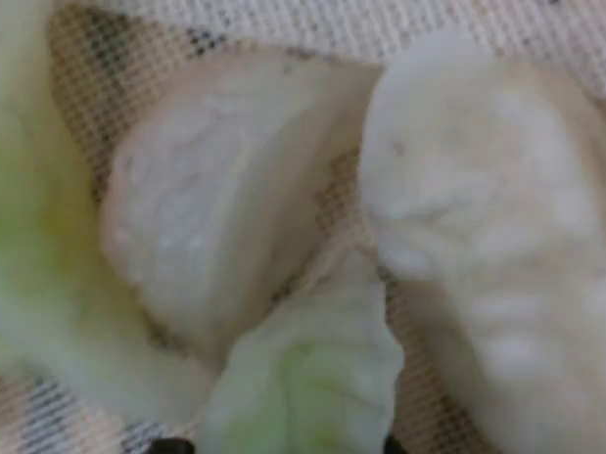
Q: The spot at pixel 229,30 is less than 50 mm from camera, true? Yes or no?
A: no
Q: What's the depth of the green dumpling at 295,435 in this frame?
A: 94 mm
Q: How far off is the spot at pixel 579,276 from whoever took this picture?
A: 110 mm
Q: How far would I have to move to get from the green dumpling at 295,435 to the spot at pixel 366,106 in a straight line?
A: 45 mm
